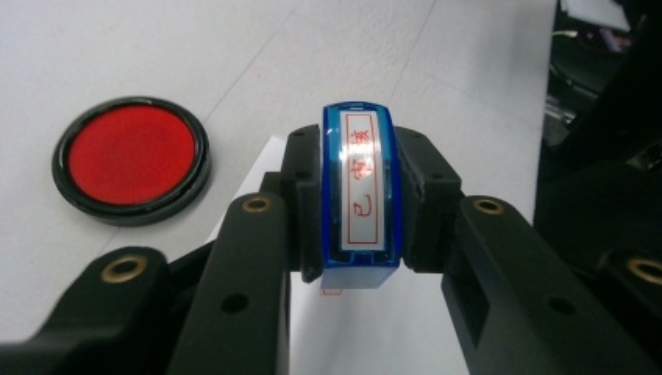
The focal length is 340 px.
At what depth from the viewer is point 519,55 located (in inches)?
10.78

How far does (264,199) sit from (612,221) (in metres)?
0.235

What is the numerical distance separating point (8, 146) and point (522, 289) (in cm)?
22.4

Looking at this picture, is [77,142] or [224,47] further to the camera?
[224,47]

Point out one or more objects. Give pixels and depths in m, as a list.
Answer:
- stamp (361,200): 0.086 m

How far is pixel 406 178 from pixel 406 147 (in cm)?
1.2

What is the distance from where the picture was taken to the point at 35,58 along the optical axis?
191mm

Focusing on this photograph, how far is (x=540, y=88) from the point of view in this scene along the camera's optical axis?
0.260 meters

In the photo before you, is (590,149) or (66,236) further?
(590,149)

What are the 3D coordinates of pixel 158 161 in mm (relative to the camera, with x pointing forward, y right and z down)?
(165, -84, -13)

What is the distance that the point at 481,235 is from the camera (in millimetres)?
69

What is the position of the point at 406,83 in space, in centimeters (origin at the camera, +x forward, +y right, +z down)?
(23.5, 5.3, -7.2)

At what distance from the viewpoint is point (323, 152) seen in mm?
88

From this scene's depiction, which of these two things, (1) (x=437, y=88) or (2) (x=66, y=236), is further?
(1) (x=437, y=88)

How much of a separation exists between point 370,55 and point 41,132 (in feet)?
0.660

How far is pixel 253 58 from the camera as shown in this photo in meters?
0.221

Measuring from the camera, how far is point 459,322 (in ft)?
0.255

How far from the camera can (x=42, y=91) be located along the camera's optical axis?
0.183 metres
